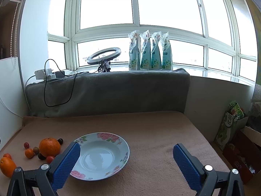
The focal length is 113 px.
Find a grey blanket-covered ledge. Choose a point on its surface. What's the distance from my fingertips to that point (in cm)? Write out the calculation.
Where the fingertips would meet: at (126, 142), depth ~ 12.9 cm
Grey blanket-covered ledge: at (106, 91), depth ~ 43.2 cm
Forward = object depth - fingertip depth = 43.2 - 12.9 = 30.3 cm
Right of the fingertips ~ -7.5 cm
Down from the fingertips ~ -11.7 cm
Straight-line distance = sqrt(forward**2 + right**2 + down**2) = sqrt(30.3**2 + (-7.5)**2 + (-11.7)**2) = 33.3 cm
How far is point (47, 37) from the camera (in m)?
0.55
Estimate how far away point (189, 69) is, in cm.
98.5
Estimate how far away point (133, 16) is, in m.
0.83
